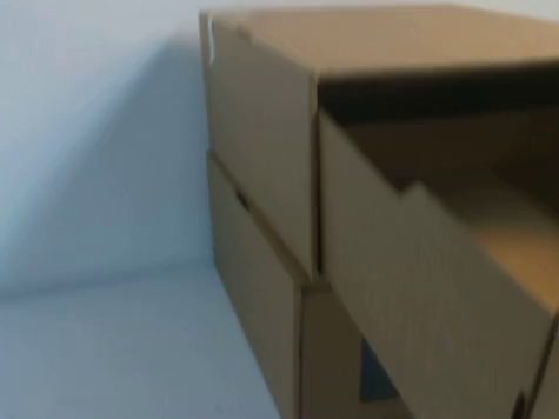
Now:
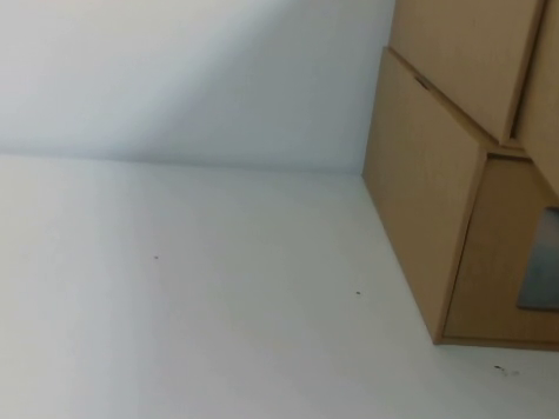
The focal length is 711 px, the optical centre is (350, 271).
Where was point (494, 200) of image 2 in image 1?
[318, 323]
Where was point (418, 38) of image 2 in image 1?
[232, 153]
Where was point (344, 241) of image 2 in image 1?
[202, 351]
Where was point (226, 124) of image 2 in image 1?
[66, 250]
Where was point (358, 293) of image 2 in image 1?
[219, 411]
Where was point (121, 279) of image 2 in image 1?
out of view
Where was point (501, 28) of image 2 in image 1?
[292, 175]
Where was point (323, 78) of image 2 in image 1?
[153, 190]
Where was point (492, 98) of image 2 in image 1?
[297, 234]
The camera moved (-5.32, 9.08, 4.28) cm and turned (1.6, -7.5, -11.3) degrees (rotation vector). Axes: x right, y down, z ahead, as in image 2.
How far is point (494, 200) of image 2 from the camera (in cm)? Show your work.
Same point in image 1: (318, 323)
Lens distortion: small
Without the rotation = (318, 323) rotated by (-1.6, 7.5, 11.3) degrees = (399, 345)
Parallax in y = 345 - 200 = 145 px
Pixels from centre = 345 - 271 = 74 px
Depth = (focal length * move down - pixels from centre * move ahead) / parallax = (711 * 9.08 - 74 * 4.28) / 145 = (6455.88 - 316.72) / 145 = 6139.16 / 145 = 42.3 cm
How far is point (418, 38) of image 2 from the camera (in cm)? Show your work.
Same point in image 1: (232, 153)
Lens distortion: small
Without the rotation = (232, 153) rotated by (-1.6, 7.5, 11.3) degrees = (349, 163)
Parallax in y = 163 - 38 = 125 px
Pixels from centre = 163 - 271 = -108 px
Depth = (focal length * move down - pixels from centre * move ahead) / parallax = (711 * 9.08 - (-108) * 4.28) / 125 = (6455.88 - (-462.24)) / 125 = 6918.12 / 125 = 55.3 cm
